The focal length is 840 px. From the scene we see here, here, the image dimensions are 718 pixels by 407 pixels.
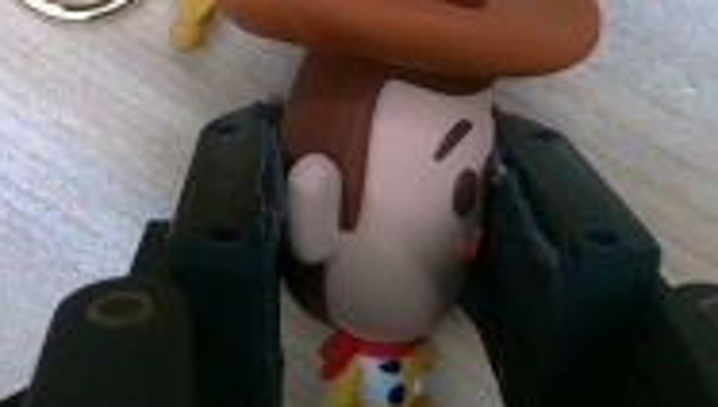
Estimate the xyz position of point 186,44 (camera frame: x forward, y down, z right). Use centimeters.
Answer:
(10.3, -2.0, -2.2)

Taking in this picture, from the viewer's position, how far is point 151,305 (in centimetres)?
7.1

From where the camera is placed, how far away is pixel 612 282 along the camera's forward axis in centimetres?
7.5

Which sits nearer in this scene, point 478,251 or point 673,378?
point 673,378

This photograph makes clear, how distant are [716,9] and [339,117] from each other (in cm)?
5.7

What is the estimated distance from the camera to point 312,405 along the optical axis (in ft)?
0.393

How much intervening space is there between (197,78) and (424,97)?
0.036 metres

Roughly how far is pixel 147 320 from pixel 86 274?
0.140 feet

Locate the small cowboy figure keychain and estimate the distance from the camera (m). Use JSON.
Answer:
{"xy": [397, 167], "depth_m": 0.083}

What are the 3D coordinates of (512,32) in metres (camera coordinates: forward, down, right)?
(0.075, -0.015, 0.014)

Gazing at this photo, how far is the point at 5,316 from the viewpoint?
109mm

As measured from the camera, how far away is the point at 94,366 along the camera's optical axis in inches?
2.54

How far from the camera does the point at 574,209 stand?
0.079 meters

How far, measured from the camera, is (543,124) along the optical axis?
0.340ft

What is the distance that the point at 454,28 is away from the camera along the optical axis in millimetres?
74

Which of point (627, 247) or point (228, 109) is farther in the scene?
point (228, 109)

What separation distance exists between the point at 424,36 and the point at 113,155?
50 millimetres
